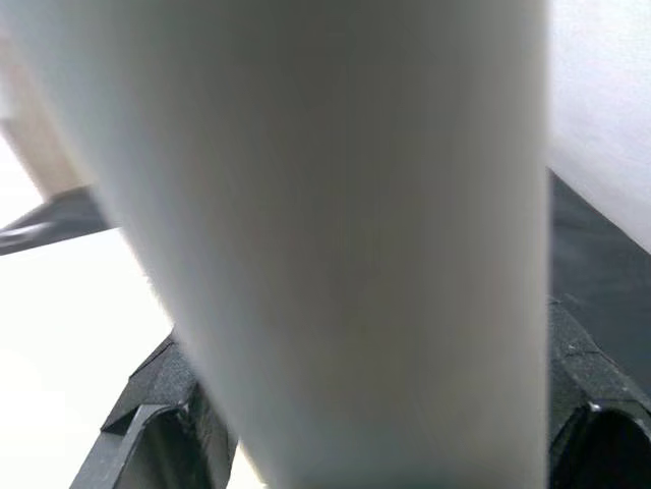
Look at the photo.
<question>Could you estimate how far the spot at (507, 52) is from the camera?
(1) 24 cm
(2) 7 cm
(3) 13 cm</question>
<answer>(2) 7 cm</answer>
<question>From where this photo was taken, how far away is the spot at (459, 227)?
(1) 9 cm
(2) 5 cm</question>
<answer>(2) 5 cm</answer>
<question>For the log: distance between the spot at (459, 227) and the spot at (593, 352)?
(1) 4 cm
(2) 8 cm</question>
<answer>(1) 4 cm</answer>
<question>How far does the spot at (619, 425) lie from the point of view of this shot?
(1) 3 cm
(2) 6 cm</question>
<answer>(2) 6 cm</answer>
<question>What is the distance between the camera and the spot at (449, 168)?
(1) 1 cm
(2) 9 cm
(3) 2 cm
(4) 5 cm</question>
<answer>(4) 5 cm</answer>
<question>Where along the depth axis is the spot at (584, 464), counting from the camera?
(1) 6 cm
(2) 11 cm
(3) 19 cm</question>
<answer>(1) 6 cm</answer>
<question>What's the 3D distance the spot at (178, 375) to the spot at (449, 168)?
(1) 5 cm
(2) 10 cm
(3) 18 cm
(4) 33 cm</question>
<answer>(1) 5 cm</answer>
